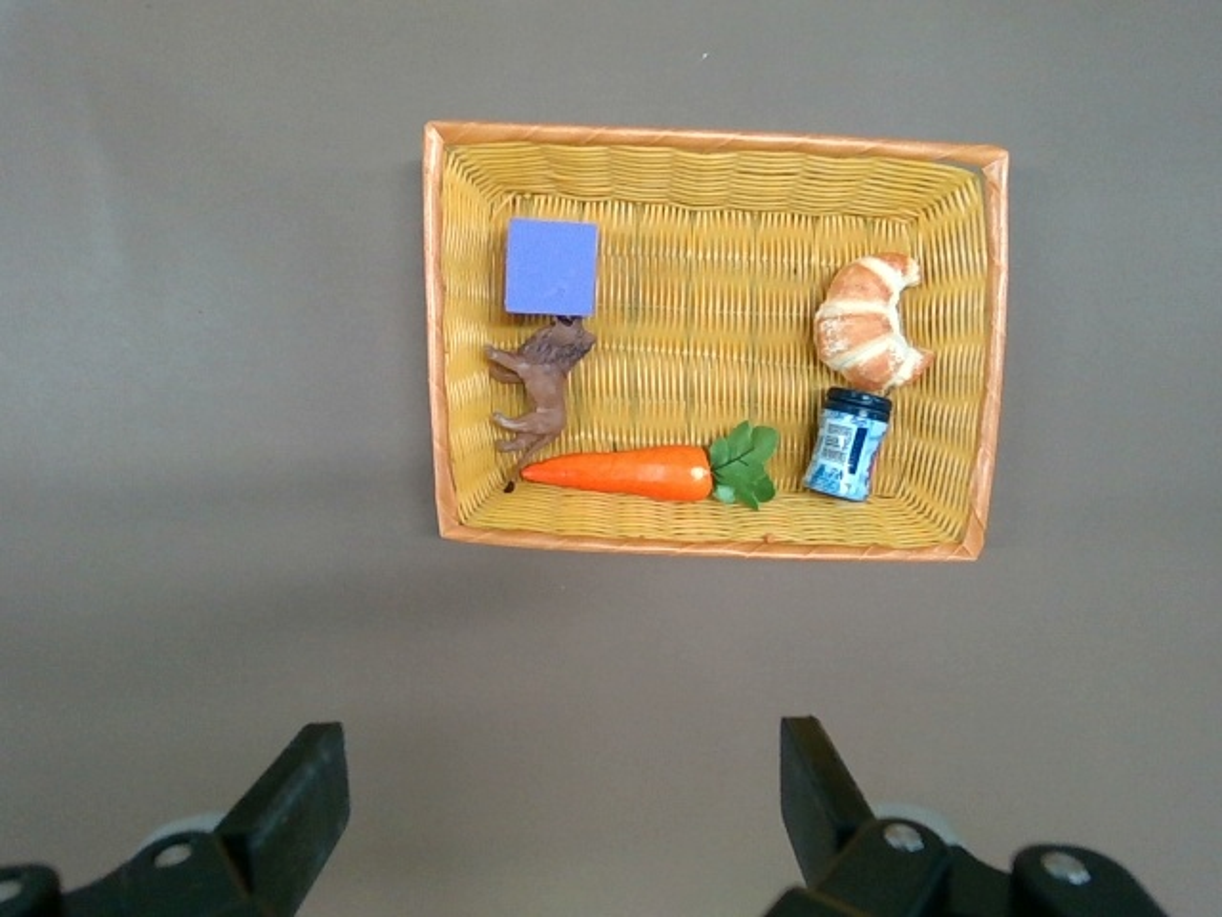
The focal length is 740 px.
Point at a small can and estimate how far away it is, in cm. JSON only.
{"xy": [854, 419], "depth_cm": 53.0}
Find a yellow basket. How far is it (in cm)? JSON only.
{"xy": [728, 230], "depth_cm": 55.2}
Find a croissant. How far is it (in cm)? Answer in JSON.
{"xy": [863, 344], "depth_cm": 52.1}
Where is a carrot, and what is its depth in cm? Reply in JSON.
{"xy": [728, 469], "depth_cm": 54.7}
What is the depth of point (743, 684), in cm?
59.9
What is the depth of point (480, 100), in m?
0.541
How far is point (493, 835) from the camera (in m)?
0.611
